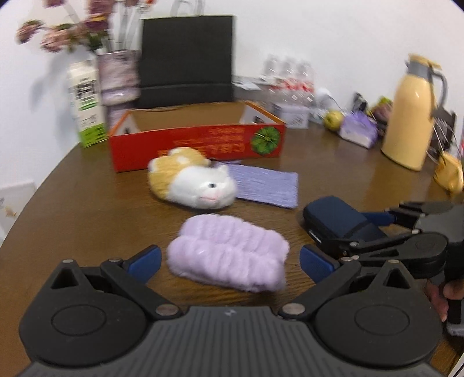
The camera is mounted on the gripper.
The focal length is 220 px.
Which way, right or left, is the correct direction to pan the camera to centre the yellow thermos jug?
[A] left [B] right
B
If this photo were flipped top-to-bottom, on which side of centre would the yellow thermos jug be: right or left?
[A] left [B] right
B
